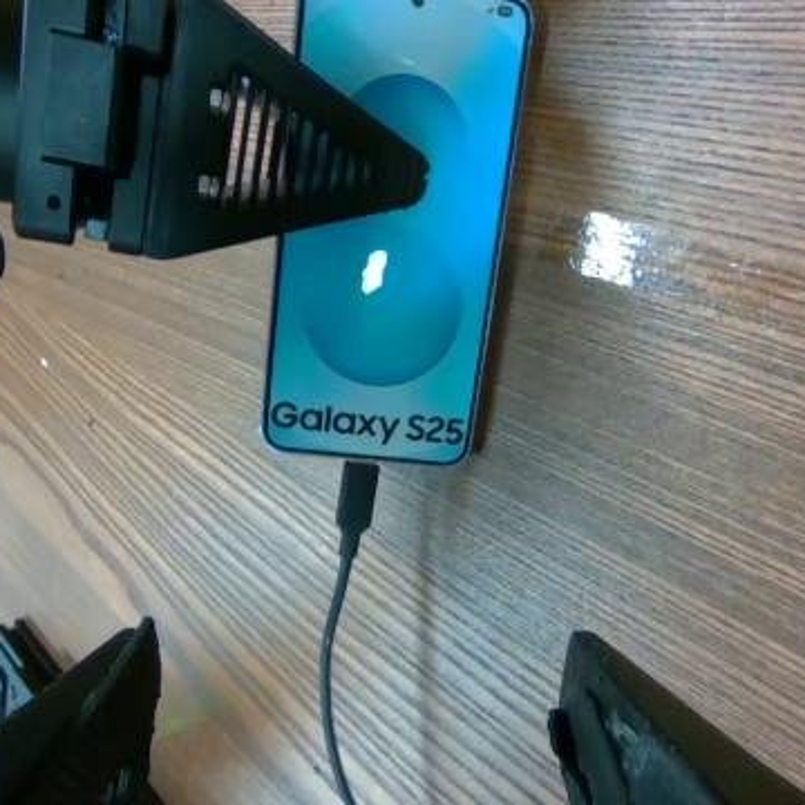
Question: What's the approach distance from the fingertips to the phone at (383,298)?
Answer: around 14.4 centimetres

